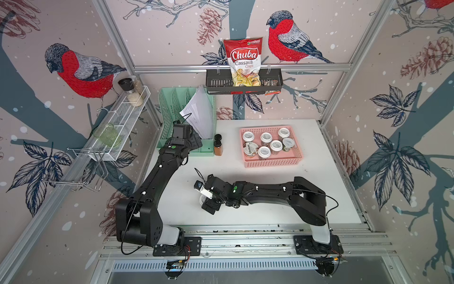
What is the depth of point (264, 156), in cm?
97.9
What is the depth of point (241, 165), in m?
1.00
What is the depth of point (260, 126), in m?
1.24
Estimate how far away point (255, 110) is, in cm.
122.8
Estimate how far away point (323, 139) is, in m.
1.14
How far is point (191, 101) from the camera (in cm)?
95.2
